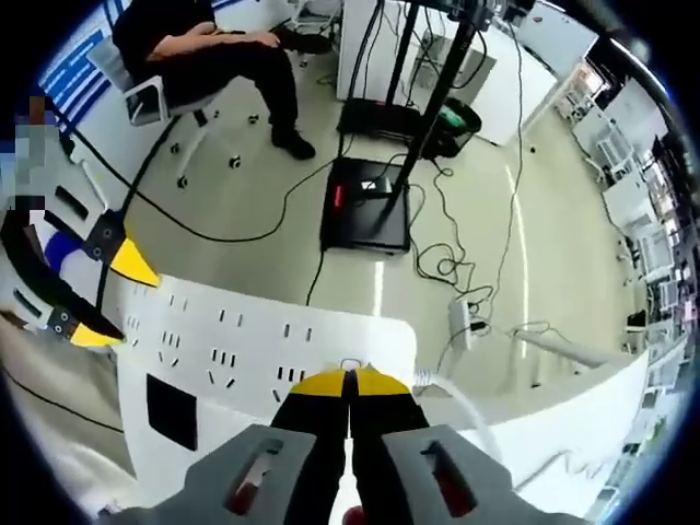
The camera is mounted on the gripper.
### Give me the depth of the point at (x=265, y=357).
4.5 in, roughly.

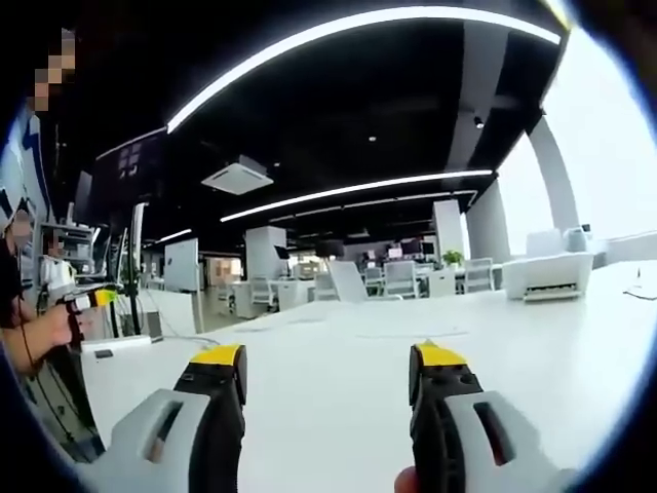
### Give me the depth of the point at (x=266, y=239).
212.3 in, roughly.

